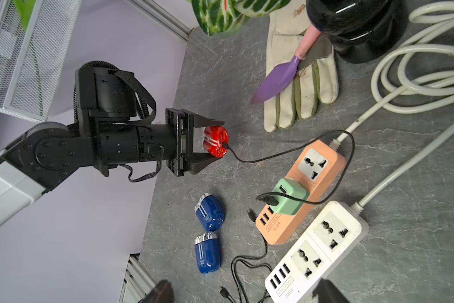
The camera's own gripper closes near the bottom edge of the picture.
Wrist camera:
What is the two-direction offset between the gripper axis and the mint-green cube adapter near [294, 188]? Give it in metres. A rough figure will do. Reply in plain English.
The in-plane displacement from the gripper axis to the mint-green cube adapter near [294, 188] amounts to 0.06 m right and 0.05 m down.

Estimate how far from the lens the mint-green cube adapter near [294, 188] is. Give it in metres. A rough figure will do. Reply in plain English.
The mint-green cube adapter near [294, 188] has a depth from the camera of 0.27 m.

